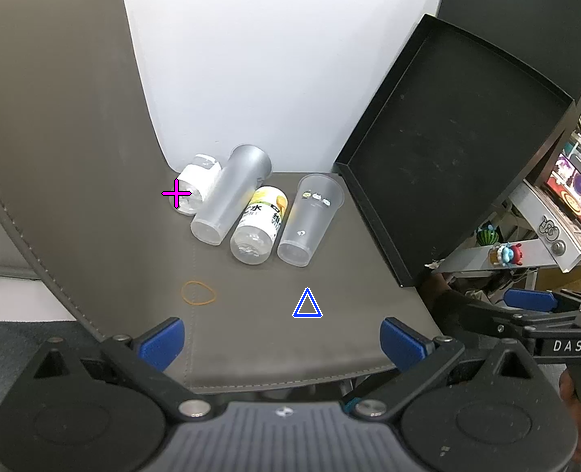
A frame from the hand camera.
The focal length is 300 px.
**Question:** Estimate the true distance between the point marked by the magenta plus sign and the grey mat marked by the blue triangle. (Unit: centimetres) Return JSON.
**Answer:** {"answer_cm": 26.4}

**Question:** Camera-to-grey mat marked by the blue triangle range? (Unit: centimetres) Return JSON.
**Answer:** {"answer_cm": 42.7}

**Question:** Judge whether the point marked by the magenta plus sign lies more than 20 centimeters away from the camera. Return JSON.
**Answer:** {"answer": true}

